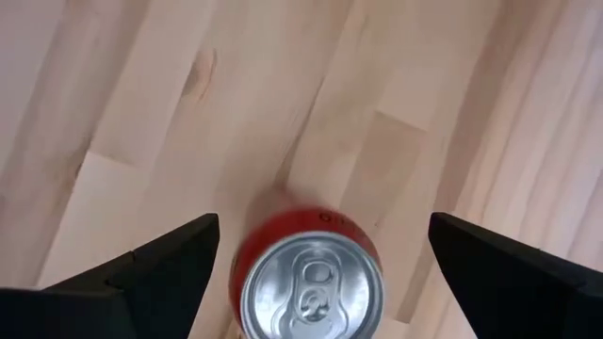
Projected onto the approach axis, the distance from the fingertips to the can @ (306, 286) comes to 0.011 metres.
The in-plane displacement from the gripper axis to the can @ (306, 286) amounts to 0.007 metres left and 0.039 metres down.
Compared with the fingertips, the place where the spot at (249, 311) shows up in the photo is lower.
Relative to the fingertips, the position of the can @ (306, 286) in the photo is lower.
